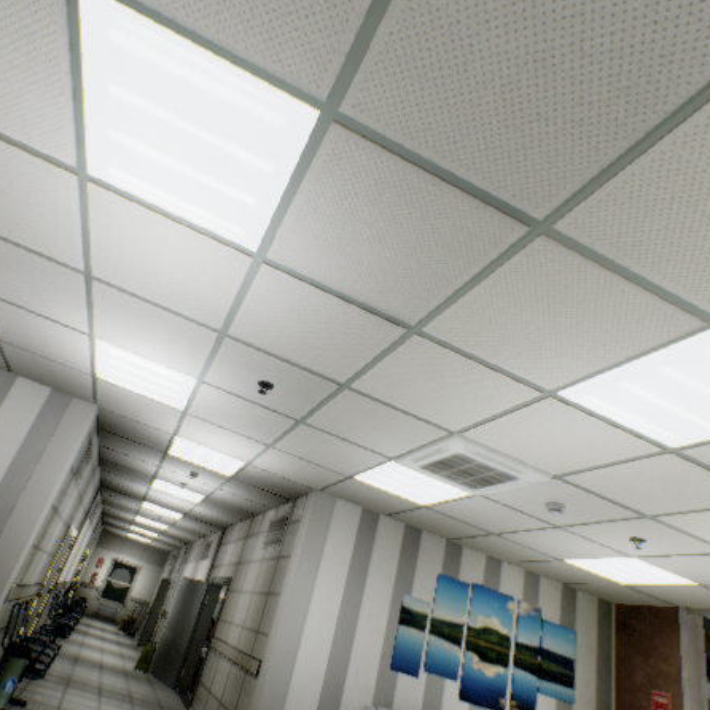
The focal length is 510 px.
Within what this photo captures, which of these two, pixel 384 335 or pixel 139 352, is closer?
pixel 384 335

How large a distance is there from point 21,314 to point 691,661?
8.74 meters

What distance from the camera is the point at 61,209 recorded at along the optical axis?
9.26 ft

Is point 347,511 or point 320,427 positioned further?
point 347,511

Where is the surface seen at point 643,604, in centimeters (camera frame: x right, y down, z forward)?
(402, 355, 755)

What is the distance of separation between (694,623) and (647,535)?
3124 millimetres

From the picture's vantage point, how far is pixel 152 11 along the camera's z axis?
182 centimetres

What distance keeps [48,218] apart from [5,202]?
0.26 m

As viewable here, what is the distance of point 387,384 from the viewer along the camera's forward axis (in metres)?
3.74

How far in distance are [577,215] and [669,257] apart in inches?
17.2

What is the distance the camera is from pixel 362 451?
501 cm

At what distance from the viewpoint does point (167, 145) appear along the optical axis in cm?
229

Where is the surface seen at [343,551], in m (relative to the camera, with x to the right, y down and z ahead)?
(-0.18, 2.55, 6.47)

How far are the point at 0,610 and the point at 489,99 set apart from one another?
652 centimetres

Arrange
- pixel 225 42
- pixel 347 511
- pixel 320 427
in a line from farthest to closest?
pixel 347 511 → pixel 320 427 → pixel 225 42

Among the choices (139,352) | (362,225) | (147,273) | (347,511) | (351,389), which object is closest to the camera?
(362,225)

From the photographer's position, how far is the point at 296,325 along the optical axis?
131 inches

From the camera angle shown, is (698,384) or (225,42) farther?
(698,384)

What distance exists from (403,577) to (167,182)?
5.88 meters

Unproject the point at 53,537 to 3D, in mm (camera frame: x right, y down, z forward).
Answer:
(-4360, 2631, 6736)

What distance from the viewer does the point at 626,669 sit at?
7.42 meters

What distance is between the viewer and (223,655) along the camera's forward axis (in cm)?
722

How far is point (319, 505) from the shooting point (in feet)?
21.4
